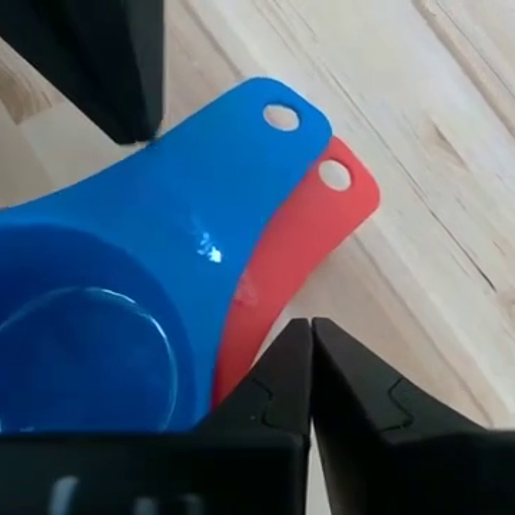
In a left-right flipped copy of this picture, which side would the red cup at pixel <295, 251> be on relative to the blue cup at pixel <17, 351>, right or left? Left.
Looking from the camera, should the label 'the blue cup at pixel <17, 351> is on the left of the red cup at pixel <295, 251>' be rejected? No.
